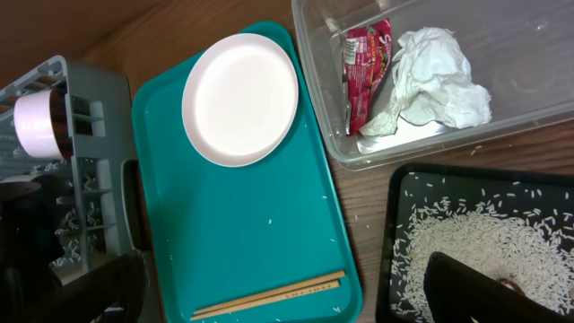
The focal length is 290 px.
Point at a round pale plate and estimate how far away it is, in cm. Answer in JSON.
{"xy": [242, 89], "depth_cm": 42.0}
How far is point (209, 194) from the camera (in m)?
0.437
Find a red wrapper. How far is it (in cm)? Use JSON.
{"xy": [368, 44], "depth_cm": 33.9}
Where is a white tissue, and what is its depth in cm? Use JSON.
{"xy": [435, 95], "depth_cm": 29.7}
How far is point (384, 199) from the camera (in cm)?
34.0
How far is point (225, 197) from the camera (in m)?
0.425
